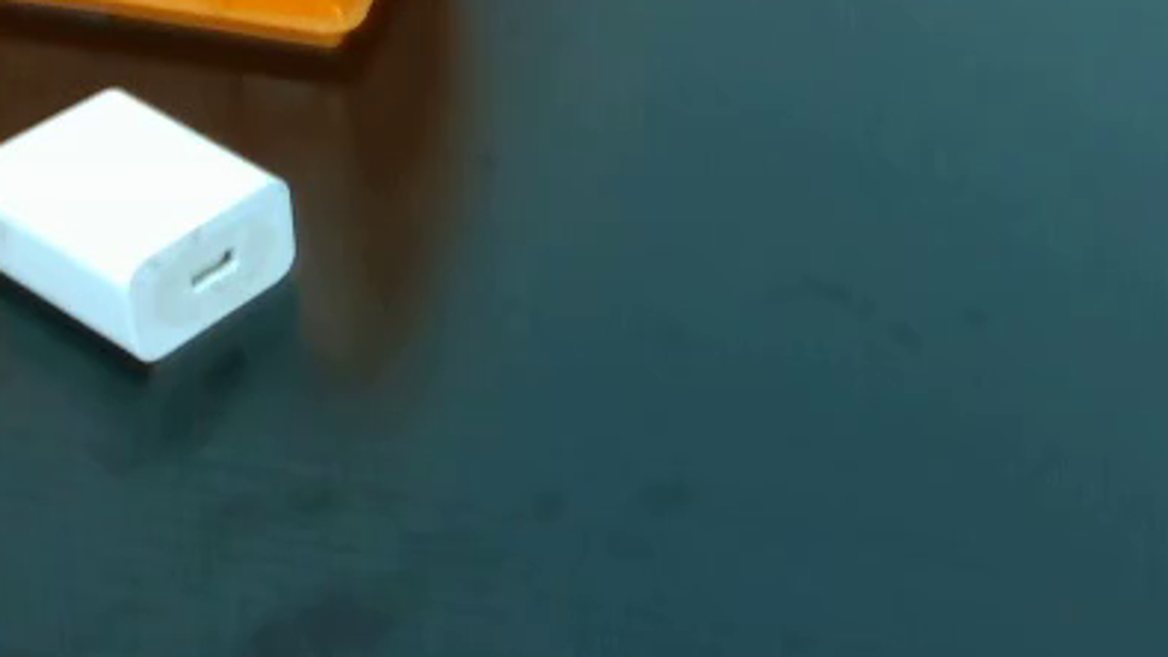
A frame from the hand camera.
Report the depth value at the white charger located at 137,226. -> about 39.0 cm
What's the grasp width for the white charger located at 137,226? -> about 6.3 cm
